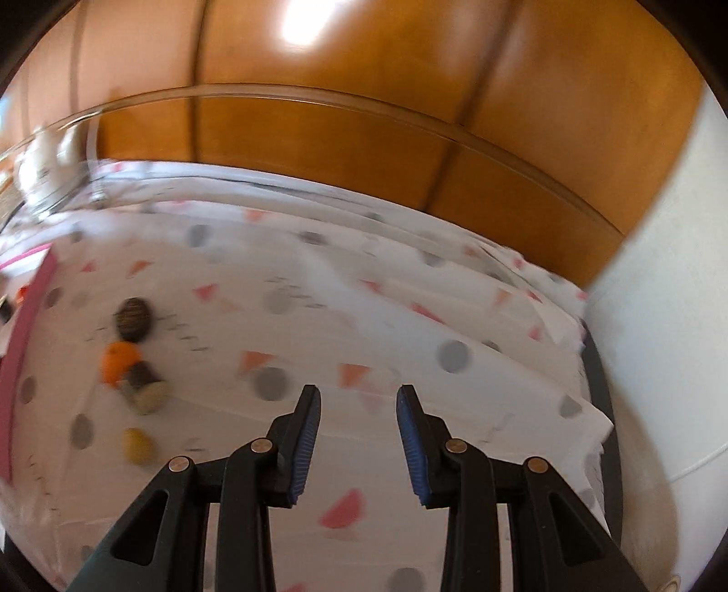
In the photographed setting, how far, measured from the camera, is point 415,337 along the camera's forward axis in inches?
9.93

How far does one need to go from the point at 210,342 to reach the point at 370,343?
14.8 cm

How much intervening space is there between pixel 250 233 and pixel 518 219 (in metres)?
0.39

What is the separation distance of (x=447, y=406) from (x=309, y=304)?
0.17 m

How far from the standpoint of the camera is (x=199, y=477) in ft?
0.21

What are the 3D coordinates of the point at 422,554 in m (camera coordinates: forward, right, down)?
(0.154, 0.050, 0.182)

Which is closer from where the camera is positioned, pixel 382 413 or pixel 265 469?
pixel 265 469

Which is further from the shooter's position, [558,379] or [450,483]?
[558,379]

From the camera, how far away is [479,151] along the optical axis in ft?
1.00

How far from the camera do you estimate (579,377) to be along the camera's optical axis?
0.31 meters

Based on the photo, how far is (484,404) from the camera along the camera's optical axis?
0.772 ft

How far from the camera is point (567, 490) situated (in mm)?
50

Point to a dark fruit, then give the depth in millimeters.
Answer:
(133, 318), 192 millimeters

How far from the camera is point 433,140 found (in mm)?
307

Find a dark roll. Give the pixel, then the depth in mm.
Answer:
[144,387], 154 mm

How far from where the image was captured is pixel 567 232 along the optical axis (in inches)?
14.05

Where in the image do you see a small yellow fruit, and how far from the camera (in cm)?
(137, 445), 13.8 cm

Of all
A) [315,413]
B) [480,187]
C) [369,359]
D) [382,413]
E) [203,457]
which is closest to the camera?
[315,413]

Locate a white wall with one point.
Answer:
(660,319)

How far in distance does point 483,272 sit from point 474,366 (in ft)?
0.61

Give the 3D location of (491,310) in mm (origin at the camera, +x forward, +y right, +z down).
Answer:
(315, 164, -9)
